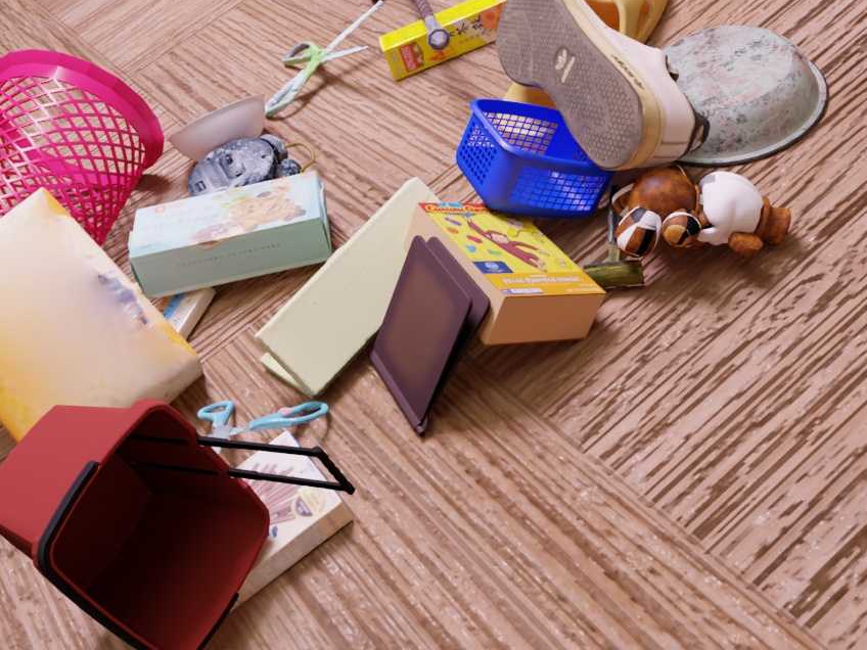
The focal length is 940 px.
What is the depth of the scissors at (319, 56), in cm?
99.7
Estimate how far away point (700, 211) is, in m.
0.638
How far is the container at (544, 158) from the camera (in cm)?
74.1
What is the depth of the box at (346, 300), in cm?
74.7
